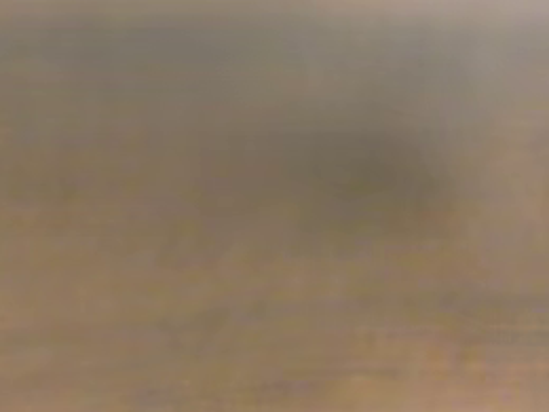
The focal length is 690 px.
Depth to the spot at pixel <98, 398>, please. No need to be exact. 0.33 meters.
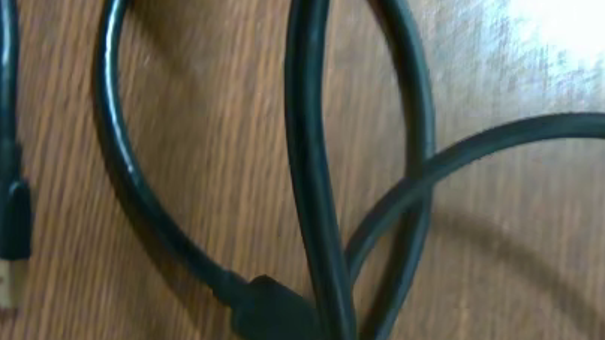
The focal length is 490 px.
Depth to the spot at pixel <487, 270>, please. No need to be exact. 0.13 meters.
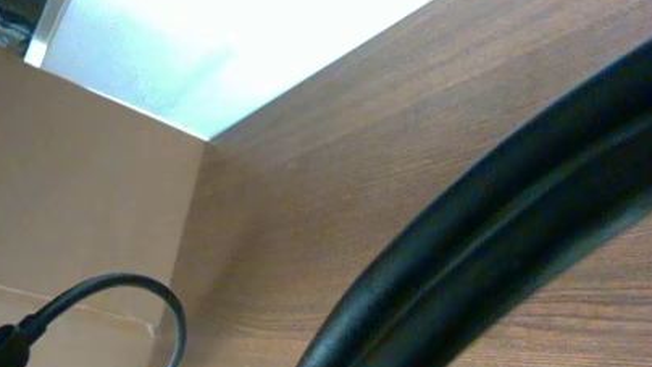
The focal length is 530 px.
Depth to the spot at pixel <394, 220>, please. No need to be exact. 0.58 meters.
